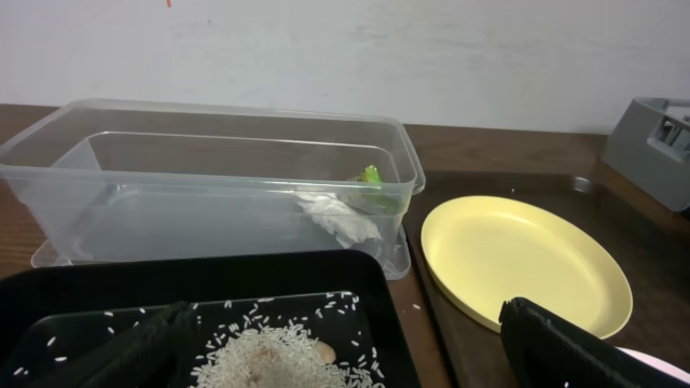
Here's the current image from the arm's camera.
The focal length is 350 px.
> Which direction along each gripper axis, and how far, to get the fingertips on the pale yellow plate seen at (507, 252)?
right by 161 mm; down by 135 mm; forward by 219 mm
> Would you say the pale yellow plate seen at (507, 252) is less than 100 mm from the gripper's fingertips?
no
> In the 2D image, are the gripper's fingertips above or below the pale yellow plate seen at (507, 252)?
below
